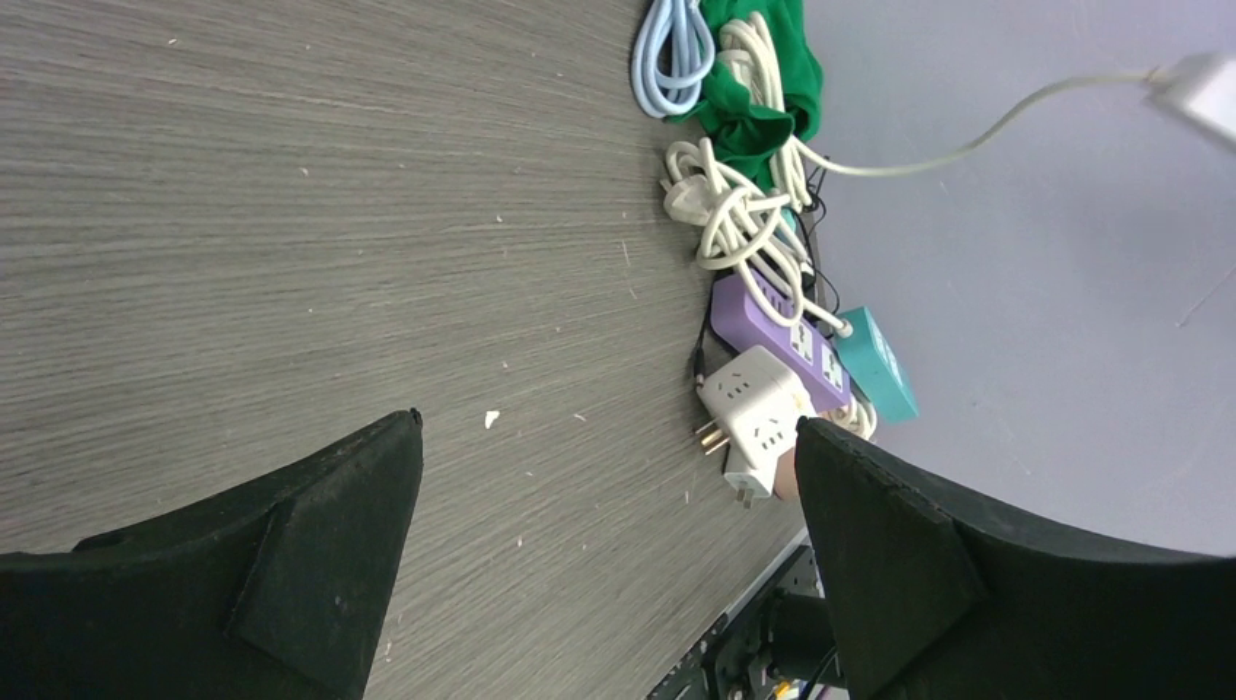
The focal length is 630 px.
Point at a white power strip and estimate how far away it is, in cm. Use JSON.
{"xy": [752, 394], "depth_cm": 41.5}
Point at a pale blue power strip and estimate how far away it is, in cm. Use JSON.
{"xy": [869, 360], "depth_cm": 54.1}
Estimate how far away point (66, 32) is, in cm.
18.2
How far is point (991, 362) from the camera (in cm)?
65.9
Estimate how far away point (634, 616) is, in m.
0.37
